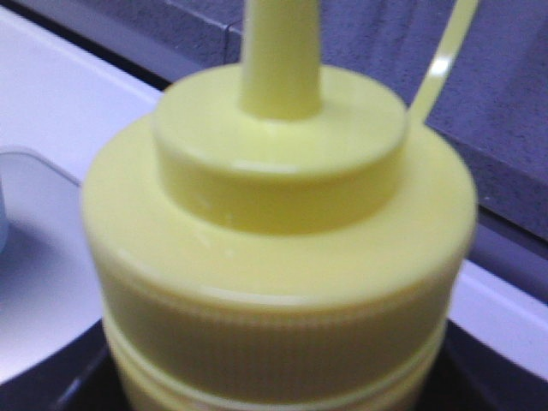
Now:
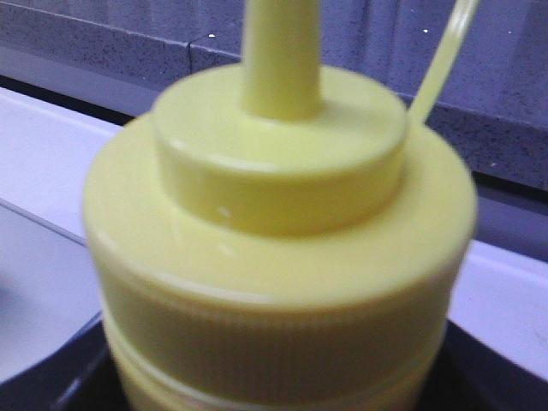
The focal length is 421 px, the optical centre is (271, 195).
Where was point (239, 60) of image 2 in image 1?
hidden
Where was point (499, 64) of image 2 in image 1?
[511, 98]
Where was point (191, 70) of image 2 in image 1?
[226, 51]
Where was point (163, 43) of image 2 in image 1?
[202, 20]
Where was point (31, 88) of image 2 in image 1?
[53, 25]
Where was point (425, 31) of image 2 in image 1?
hidden
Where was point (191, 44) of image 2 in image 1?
[230, 27]
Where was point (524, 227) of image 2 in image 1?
[498, 251]
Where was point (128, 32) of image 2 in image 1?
[168, 2]
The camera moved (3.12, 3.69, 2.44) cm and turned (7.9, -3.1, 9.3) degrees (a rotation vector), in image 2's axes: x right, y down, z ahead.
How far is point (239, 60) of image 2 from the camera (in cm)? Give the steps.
Same point in image 1: hidden, so can't triangulate
Depth ≈ 31.5 cm
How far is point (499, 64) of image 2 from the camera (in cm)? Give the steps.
Same point in image 1: (511, 98)
Lens distortion: small
With the camera's turn undone = (511, 98) rotated by (-7.9, 3.1, -9.3) degrees = (520, 116)
Shift in y = 116 - 64 = 52 px
Pixels from centre = 116 - 195 = -79 px
Depth = (focal length * move down - pixels from centre * move ahead) / shift = (421 * 3.69 - (-79) * 2.44) / 52 = (1553.49 - (-192.76)) / 52 = 1746.25 / 52 = 33.6 cm
